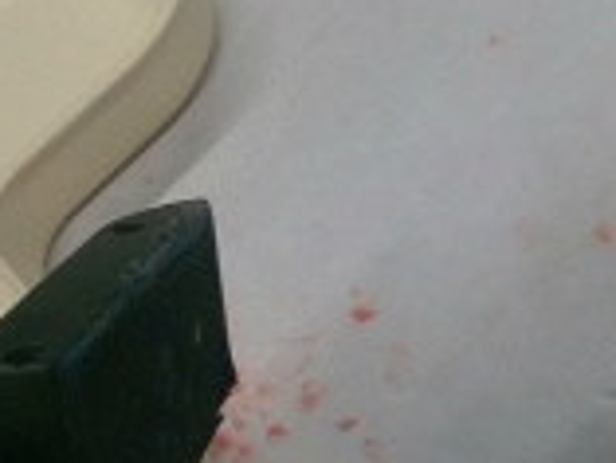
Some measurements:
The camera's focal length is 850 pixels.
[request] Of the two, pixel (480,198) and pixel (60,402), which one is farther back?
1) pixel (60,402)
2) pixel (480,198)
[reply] 2
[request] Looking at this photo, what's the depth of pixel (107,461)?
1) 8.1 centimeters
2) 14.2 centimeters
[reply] 1
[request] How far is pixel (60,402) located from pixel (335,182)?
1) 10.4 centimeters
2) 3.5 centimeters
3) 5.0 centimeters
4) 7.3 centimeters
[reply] 1
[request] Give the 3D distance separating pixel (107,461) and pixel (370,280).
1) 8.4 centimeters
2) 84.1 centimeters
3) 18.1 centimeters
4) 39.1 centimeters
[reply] 1
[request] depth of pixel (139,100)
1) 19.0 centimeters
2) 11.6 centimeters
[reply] 1
